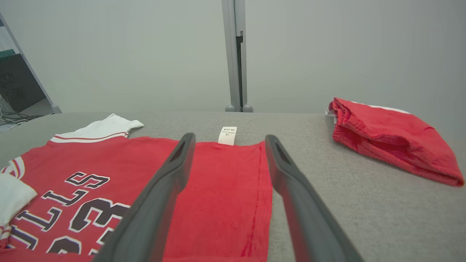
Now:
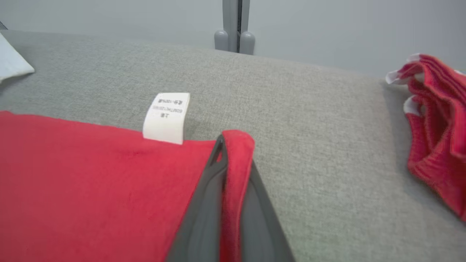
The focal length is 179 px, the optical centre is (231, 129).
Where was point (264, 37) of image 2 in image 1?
[258, 107]
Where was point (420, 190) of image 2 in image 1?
[340, 147]
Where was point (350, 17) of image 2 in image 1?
[309, 89]
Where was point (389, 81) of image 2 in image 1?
[326, 113]
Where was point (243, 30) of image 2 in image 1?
[244, 104]
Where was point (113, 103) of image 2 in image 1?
[195, 133]
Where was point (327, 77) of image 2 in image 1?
[295, 116]
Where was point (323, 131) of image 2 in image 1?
[294, 133]
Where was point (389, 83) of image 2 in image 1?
[327, 114]
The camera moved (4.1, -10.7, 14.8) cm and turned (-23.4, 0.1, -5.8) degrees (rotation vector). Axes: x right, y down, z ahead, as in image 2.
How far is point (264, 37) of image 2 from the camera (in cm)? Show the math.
Same point in image 1: (258, 107)
Lens distortion: small
Corrected for the turn = (258, 107) rotated by (23.4, -0.1, 5.8) degrees = (268, 28)
Shift in y = 28 - 37 = -9 px, too small to triangulate
Depth by eye: about 46.8 cm
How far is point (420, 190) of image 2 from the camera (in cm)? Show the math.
Same point in image 1: (340, 147)
Lens distortion: too large to triangulate
Depth by eye: about 11.4 cm
